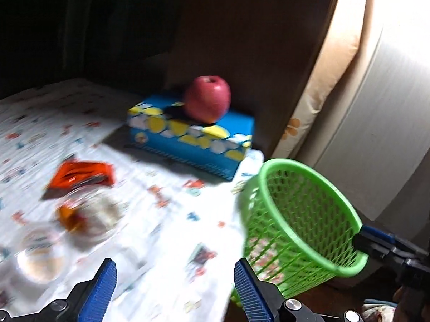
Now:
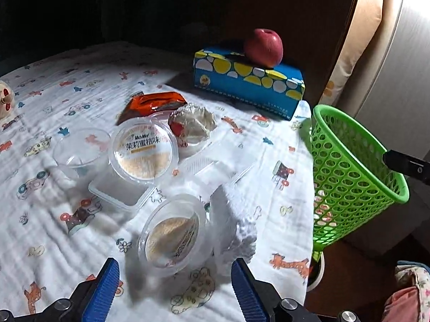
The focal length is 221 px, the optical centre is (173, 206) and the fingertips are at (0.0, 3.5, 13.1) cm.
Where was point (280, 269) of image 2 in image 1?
out of view
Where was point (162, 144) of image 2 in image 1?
[56, 249]
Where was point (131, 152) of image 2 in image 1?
[33, 253]
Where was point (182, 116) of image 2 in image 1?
[86, 208]
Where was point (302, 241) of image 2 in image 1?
out of view
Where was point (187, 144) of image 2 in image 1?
[93, 235]
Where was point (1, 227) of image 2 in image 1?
out of view
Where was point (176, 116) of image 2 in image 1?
[80, 208]
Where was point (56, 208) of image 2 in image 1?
out of view
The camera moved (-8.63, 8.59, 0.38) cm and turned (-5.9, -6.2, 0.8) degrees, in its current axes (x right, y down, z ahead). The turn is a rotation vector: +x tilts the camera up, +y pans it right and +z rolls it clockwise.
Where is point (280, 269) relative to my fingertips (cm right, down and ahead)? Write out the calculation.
In image 1: out of view, so can't triangulate
Depth by eye ≈ 19.5 cm
Right of the camera ≈ 10.6 cm
Down from the camera ≈ 6.3 cm
Offset = (right, down, depth) − fingertips = (10.6, 6.3, 19.5) − (0.0, 3.5, 13.1) = (10.6, 2.8, 6.4) cm
Is that point where the fingertips would close? no
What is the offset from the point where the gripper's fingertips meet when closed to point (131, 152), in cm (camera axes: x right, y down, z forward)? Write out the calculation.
In image 1: (33, 253)
Lens distortion: too large to triangulate
Depth by eye ≈ 21.4 cm
Right of the camera ≈ -4.2 cm
Down from the camera ≈ -5.5 cm
Offset = (right, down, depth) − fingertips = (-4.2, -5.5, 21.4) − (0.0, 3.5, 13.1) = (-4.2, -9.0, 8.3) cm
Is that point where the fingertips would close? no
